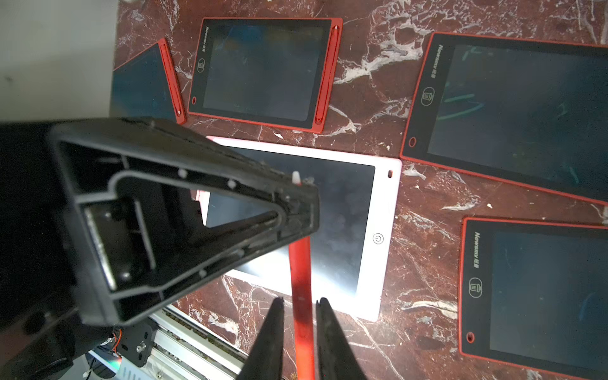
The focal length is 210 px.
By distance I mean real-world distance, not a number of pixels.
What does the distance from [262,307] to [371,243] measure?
17.5 cm

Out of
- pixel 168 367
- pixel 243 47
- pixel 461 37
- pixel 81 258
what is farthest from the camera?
pixel 168 367

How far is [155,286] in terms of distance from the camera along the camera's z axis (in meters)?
0.073

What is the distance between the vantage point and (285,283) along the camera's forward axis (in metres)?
0.294

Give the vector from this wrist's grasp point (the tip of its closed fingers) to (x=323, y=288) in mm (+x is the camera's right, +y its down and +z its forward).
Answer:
(32, 73, 185)

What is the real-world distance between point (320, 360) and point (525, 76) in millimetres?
329

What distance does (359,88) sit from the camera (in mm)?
278

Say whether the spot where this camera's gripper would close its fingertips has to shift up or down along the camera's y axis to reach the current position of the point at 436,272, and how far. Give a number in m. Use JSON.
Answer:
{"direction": "down", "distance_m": 0.044}

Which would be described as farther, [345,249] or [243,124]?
[243,124]

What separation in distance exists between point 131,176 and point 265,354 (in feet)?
0.218

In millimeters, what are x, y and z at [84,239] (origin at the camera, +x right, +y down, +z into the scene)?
(-64, 15, 63)

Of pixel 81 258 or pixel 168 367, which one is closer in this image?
pixel 81 258

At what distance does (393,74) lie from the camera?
268 millimetres

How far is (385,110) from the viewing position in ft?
0.884

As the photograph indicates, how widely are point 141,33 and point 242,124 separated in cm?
26.1

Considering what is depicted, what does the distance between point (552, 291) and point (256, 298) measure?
339 millimetres

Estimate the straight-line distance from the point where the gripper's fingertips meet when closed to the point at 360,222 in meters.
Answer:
0.192

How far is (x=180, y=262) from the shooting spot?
8.2 centimetres

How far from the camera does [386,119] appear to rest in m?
0.269

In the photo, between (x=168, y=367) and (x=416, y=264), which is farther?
(x=168, y=367)

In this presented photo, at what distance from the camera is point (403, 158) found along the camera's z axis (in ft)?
0.854

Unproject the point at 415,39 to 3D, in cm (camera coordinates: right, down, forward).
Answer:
(14.3, -16.8, 26.2)

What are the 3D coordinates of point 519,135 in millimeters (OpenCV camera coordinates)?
(239, -52, 230)

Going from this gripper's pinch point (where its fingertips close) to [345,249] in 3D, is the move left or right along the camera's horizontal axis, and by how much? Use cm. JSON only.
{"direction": "right", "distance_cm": 5.9}

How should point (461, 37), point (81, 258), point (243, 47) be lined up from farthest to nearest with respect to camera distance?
point (243, 47), point (461, 37), point (81, 258)

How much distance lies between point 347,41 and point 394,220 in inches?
8.84

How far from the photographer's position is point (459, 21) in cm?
25.0
